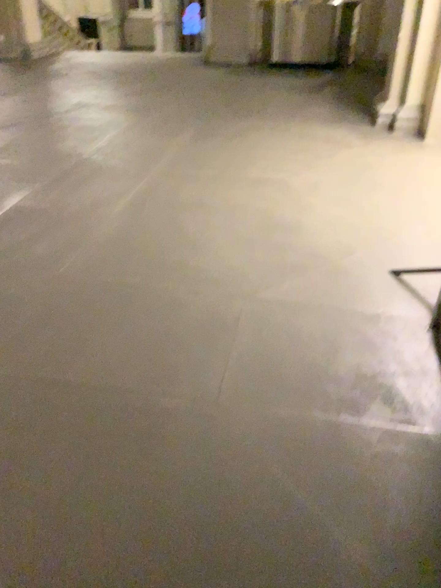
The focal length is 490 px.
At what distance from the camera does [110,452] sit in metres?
1.63

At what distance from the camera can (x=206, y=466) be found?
5.21 ft

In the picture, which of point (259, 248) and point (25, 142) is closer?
point (259, 248)

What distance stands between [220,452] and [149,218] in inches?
76.7

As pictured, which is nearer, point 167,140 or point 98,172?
point 98,172

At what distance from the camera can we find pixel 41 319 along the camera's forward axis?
228 cm

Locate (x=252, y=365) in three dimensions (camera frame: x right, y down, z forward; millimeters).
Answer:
(135, 317, 2004)

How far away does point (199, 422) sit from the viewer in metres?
1.75

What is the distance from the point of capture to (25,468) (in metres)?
1.58

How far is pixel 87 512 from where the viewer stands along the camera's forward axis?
1447 mm

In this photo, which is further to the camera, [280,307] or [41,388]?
[280,307]

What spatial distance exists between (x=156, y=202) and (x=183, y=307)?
1.36 m

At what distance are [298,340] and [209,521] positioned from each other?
0.93 meters

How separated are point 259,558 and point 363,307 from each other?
1.34 meters

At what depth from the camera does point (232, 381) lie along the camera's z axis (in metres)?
1.93

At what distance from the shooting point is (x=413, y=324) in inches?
88.5

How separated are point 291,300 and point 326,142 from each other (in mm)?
2976

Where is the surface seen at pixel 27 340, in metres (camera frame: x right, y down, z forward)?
(-0.84, 0.23, 2.15)

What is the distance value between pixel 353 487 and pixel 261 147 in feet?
12.2

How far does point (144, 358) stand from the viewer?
2041mm

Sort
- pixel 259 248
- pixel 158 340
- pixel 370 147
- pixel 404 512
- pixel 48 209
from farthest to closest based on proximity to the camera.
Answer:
pixel 370 147 > pixel 48 209 > pixel 259 248 > pixel 158 340 > pixel 404 512

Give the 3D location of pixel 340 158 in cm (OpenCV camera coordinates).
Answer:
(108, -116, 441)

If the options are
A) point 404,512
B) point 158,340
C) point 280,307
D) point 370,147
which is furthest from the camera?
point 370,147
